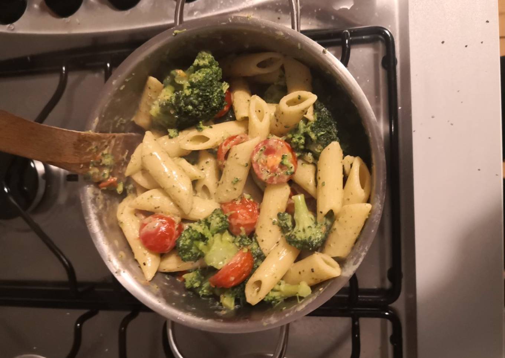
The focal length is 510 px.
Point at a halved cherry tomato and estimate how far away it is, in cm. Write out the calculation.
Pixel: (273, 161)
Endpoints: (257, 143), (290, 178)
Size in the image = sqrt((290 - 257)^2 + (178 - 143)^2) = 48 px
Actual size: about 3.0 cm
Distance from the camera = focal length * actual size / size in the image = 510 * 3.0 / 48 = 31.9 cm
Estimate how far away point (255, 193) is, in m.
0.353
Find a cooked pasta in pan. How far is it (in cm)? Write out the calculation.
Pixel: (242, 181)
Endpoints: (189, 65), (298, 298)
Size in the image = sqrt((298 - 189)^2 + (298 - 65)^2) = 257 px
Actual size: about 16.5 cm
Distance from the camera = focal length * actual size / size in the image = 510 * 16.5 / 257 = 32.7 cm
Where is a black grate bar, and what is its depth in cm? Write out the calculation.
Pixel: (49, 246)
Endpoints: (8, 192), (78, 292)
Size in the image = sqrt((78 - 8)^2 + (292 - 192)^2) = 122 px
Actual size: about 8.6 cm
Distance from the camera = focal length * actual size / size in the image = 510 * 8.6 / 122 = 36.0 cm
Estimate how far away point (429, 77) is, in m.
0.313
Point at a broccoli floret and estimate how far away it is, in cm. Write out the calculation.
Pixel: (191, 94)
Endpoints: (157, 126), (219, 67)
Size in the image = sqrt((219 - 157)^2 + (126 - 67)^2) = 86 px
Actual size: about 5.5 cm
Distance from the camera = focal length * actual size / size in the image = 510 * 5.5 / 86 = 32.6 cm
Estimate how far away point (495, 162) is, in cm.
30.7
